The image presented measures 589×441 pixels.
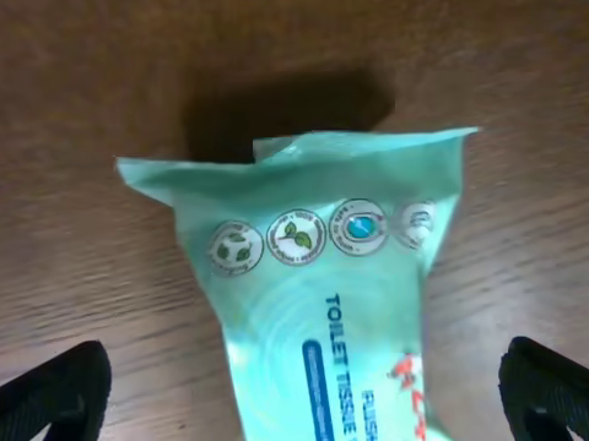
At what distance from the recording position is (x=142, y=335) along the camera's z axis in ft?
0.43

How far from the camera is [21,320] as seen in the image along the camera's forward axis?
12.6 centimetres

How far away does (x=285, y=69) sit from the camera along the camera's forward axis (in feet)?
0.37

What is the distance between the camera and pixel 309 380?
0.10 metres

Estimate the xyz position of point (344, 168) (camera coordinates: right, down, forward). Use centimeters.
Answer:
(1.2, -1.3, 9.6)

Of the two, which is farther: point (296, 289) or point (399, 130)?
point (399, 130)

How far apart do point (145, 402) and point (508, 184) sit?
14.1cm

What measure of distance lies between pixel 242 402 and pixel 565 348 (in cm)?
12.3

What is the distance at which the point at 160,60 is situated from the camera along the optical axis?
109 millimetres

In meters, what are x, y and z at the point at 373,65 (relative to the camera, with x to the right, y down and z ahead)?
(0.023, -0.044, 0.113)

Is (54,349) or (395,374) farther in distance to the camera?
(54,349)

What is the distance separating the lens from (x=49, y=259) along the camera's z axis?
121mm

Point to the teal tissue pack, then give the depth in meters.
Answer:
[324,294], 0.098 meters

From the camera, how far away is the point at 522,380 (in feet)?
0.28

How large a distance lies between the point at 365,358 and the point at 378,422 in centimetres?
2.0

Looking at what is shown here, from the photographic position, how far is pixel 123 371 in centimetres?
13.3

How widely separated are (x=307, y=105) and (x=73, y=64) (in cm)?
6.3

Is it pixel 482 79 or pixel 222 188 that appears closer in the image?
pixel 222 188
